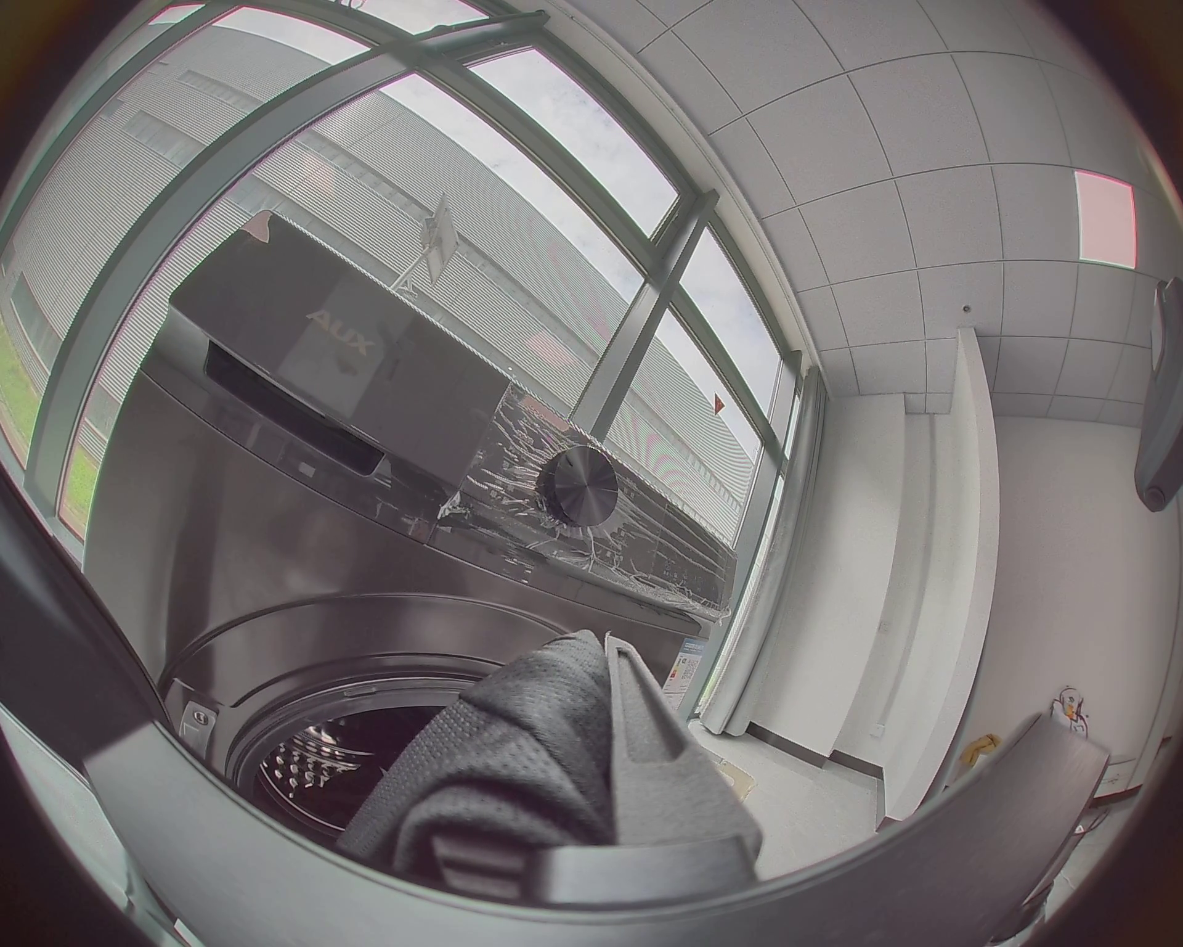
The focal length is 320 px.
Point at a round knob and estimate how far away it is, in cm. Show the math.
Position in the image: (577, 484)
Edge pixels: (578, 446), (578, 525)
Size in pixels = 525 - 446 = 79 px
True size: about 5.6 cm
Depth = focal length * true size / size in pixels = 320 * 5.6 / 79 = 22.7 cm
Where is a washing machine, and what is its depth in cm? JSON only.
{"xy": [339, 521], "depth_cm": 14.8}
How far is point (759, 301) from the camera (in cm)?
197.3
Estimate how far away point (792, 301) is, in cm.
190.0
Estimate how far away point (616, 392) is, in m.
1.128
